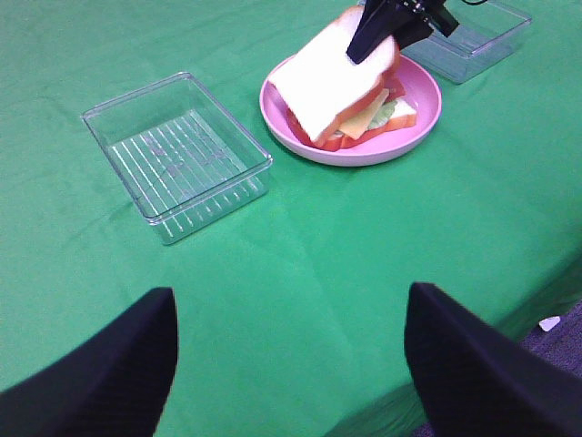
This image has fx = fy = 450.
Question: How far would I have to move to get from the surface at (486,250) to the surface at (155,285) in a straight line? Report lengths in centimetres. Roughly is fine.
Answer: 30cm

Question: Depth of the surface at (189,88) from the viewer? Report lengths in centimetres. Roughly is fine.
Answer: 54cm

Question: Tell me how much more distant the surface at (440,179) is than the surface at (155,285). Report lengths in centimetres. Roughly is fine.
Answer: 7cm

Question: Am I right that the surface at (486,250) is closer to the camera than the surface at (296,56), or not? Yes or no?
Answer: yes

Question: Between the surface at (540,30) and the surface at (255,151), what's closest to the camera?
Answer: the surface at (255,151)

